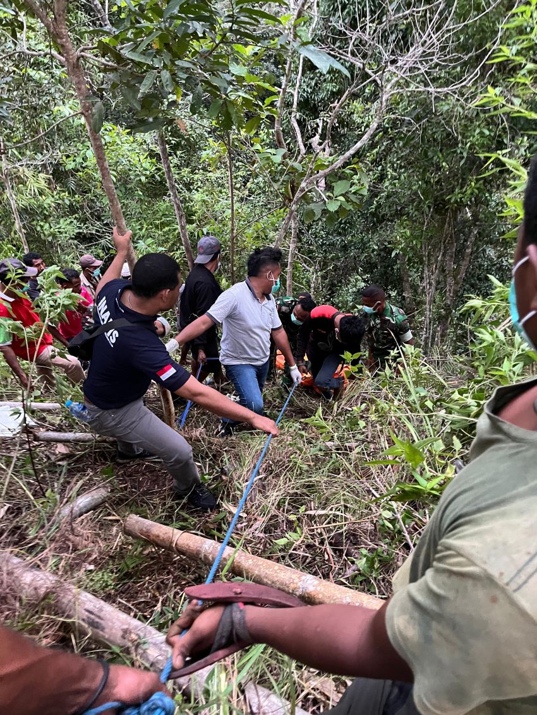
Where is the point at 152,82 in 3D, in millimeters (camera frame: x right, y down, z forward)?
(-694, -1649, 2523)

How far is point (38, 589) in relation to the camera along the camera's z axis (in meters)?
2.08

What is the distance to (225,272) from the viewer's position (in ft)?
25.4

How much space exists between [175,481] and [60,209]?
7474 millimetres

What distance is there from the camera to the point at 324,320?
16.1 ft

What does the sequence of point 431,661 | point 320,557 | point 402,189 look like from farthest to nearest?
point 402,189 → point 320,557 → point 431,661

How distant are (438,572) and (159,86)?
317 cm

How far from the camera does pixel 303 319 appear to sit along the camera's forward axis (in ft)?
17.1

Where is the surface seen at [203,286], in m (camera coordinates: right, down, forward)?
(-0.71, -0.78, 4.62)

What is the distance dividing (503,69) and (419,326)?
423 centimetres

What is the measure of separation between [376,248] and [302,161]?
13.0 feet

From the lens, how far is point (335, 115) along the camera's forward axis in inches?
181

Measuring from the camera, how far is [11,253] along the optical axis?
4.96 meters

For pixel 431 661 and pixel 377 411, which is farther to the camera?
pixel 377 411

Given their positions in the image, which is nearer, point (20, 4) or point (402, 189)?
point (20, 4)

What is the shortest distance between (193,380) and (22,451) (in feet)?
5.44

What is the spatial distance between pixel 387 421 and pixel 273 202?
5.44 m

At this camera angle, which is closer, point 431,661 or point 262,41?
point 431,661

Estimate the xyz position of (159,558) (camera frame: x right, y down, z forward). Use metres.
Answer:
(-0.66, 1.21, 2.54)

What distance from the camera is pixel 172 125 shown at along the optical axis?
455cm

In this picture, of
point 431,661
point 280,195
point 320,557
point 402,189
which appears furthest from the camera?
point 402,189

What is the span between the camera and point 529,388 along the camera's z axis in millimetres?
842

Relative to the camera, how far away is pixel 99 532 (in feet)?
8.77
